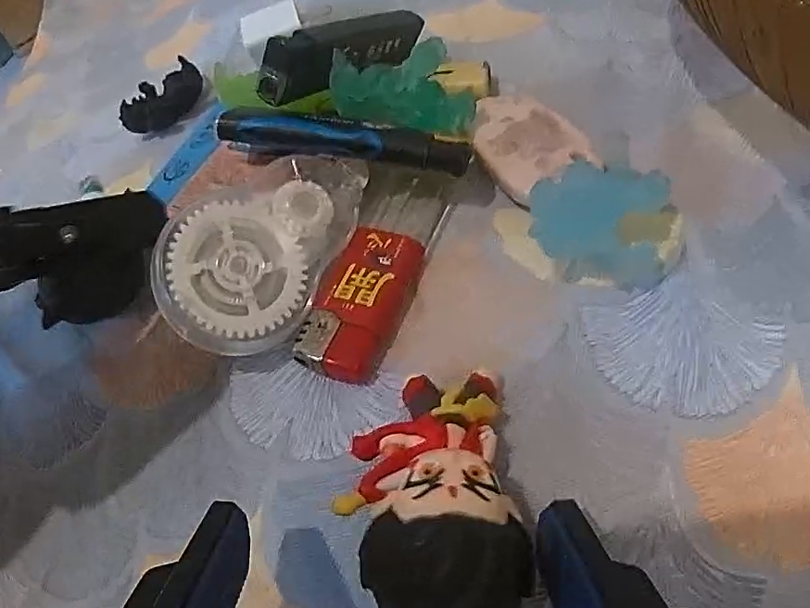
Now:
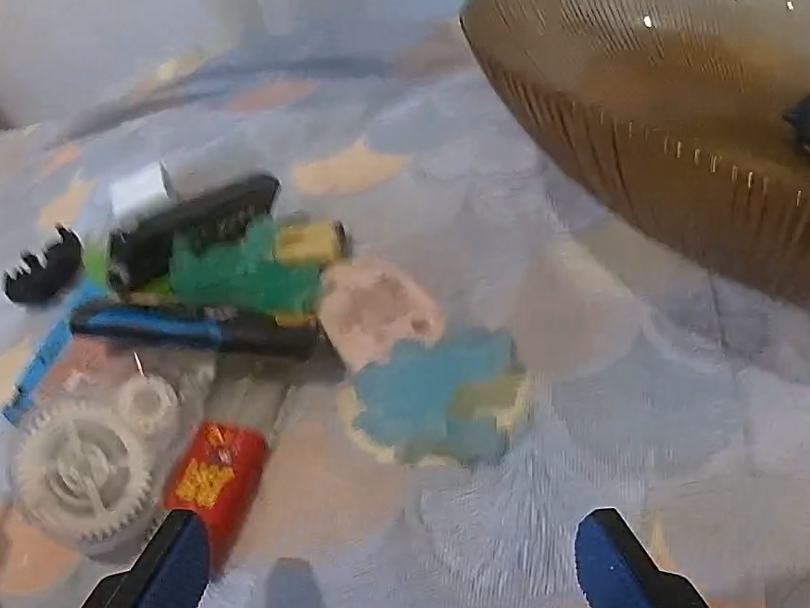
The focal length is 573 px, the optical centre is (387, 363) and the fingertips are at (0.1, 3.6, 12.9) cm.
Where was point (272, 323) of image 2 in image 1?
[430, 141]
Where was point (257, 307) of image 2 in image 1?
[413, 125]
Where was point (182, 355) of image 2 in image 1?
[333, 167]
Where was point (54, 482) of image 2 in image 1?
[205, 280]
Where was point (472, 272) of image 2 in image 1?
[620, 120]
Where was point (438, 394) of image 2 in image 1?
[603, 217]
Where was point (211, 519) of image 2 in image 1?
[367, 320]
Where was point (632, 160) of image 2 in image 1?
[793, 29]
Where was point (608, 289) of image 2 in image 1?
[744, 156]
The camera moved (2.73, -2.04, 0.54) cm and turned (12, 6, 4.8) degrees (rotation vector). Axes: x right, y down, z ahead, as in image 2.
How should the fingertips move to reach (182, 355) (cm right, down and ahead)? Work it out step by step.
Match in image 1: (333, 167)
Lens distortion: too large to triangulate
Depth ≈ 17.6 cm
Right of the camera ≈ -6.6 cm
Down from the camera ≈ -0.3 cm
Offset = (right, down, depth) - fingertips = (-6.6, -0.3, 17.6) - (0.1, 3.6, 12.9) = (-6.7, -3.9, 4.7) cm
Between the fingers? no
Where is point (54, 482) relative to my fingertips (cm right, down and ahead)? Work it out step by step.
Match in image 1: (205, 280)
Lens distortion: too large to triangulate
Depth ≈ 14.1 cm
Right of the camera ≈ -9.5 cm
Down from the camera ≈ 3.4 cm
Offset = (right, down, depth) - fingertips = (-9.5, 3.4, 14.1) - (0.1, 3.6, 12.9) = (-9.6, -0.2, 1.2) cm
Between the fingers? no
